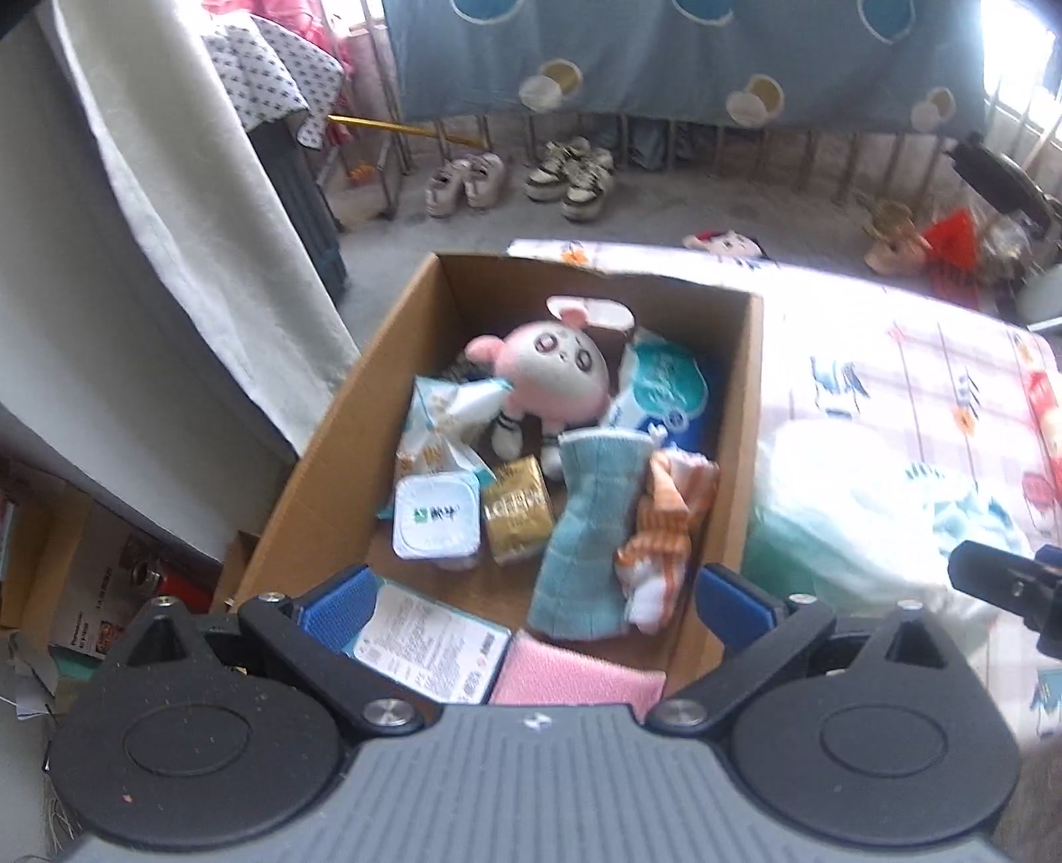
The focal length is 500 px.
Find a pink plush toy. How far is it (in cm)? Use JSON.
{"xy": [555, 370], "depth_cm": 38.0}
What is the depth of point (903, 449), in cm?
37.7
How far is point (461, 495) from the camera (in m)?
0.349
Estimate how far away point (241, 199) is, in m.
0.585
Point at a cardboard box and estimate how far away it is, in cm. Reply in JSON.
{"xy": [322, 528], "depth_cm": 34.0}
